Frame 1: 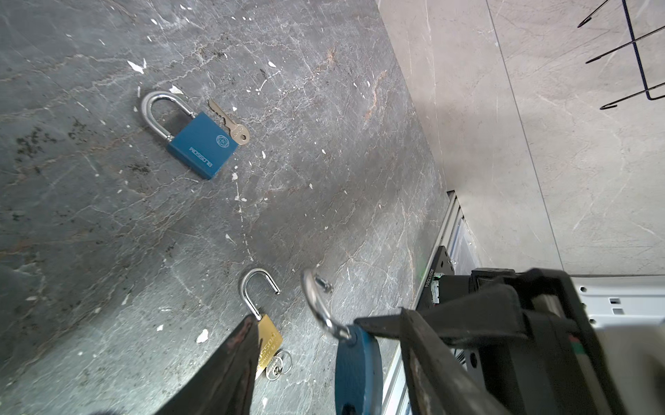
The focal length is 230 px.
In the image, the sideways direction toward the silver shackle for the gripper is left.
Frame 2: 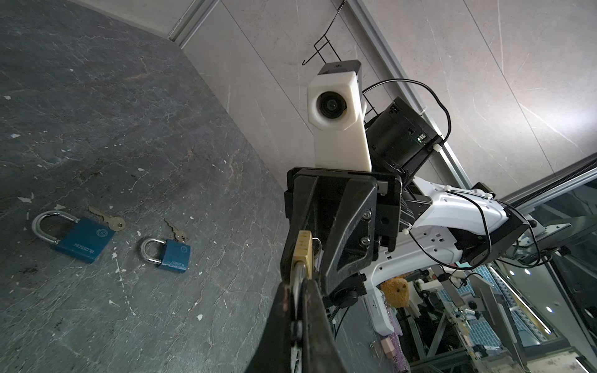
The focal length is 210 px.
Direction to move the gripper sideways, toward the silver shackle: left.
